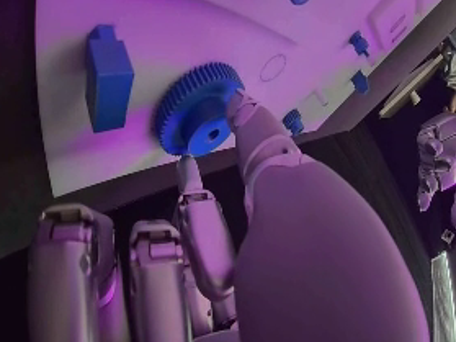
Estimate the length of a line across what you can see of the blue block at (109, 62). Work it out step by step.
True size ≈ 3.1 cm
Edges: (109, 25), (109, 130)
Size in the image = 130 − 25 = 105 px
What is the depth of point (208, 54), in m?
0.105
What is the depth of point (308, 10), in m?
0.104
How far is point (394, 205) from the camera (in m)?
1.906
